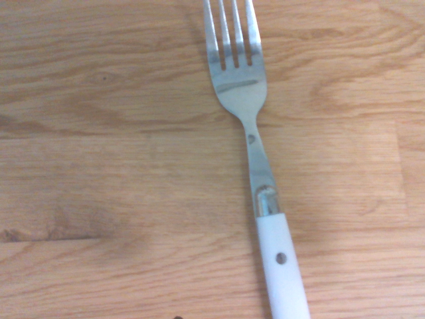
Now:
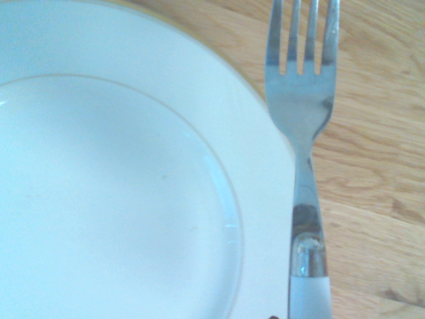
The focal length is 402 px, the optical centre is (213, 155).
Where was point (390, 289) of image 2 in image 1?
[5, 229]
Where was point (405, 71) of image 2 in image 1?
out of view
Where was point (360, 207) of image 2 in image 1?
out of view
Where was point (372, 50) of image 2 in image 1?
out of view
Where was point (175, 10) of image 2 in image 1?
out of view
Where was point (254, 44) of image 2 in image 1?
out of view
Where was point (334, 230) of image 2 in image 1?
out of view
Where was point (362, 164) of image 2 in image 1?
out of view
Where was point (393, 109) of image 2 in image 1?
out of view
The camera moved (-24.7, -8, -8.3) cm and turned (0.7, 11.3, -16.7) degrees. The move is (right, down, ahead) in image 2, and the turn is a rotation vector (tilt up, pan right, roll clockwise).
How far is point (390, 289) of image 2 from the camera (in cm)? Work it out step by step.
Same point in image 1: (5, 229)
Lens distortion: small
Without the rotation = (5, 229) rotated by (-0.7, -11.3, 16.7) degrees = (-124, 160)
Parallax in x = -124 - 390 = -514 px
Pixels from centre = -124 - 213 = -337 px
Depth = (focal length * move right - pixels from centre * move ahead) / parallax = (402 * (-24.7) - (-337) * (-8.3)) / (-514) = (-9929.4 - 2797.1) / (-514) = -12726.5 / (-514) = 24.8 cm
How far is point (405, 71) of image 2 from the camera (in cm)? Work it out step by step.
Same point in image 1: out of view, so can't triangulate
Depth ~ 27.1 cm
